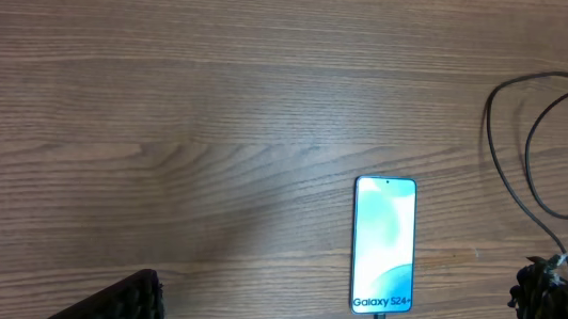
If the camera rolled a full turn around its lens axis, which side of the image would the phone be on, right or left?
right

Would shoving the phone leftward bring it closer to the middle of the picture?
yes

